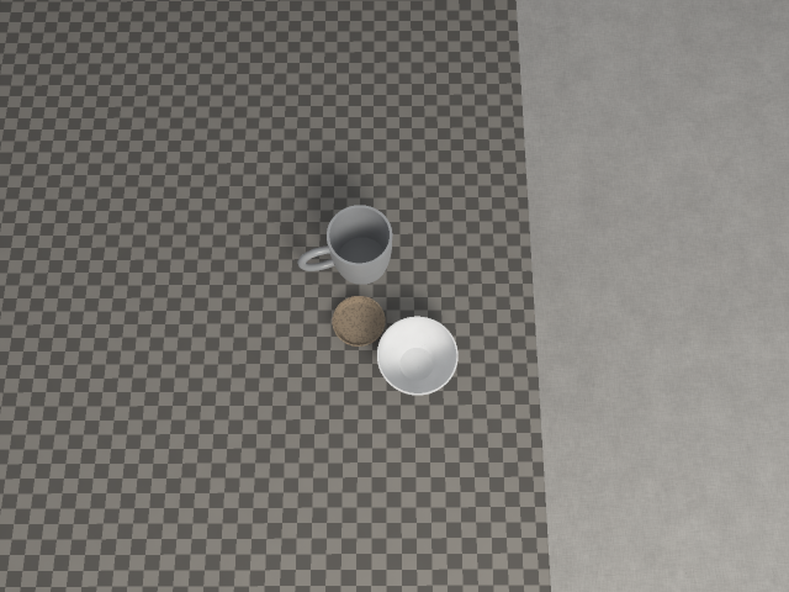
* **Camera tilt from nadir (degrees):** 19
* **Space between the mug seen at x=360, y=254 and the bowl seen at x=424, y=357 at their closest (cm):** 7.0
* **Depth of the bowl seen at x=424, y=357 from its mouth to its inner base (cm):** 4.1
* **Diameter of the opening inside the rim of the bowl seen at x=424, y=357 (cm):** 9.4
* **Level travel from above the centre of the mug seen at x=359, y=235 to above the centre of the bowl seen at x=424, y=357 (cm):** 15.8
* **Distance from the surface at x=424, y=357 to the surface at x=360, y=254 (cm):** 16.2
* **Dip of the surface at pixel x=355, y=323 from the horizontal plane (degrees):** 0
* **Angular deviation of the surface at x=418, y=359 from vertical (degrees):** 90
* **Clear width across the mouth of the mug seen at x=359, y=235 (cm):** 7.4
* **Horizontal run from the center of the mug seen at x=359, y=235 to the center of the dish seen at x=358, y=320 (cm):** 8.7
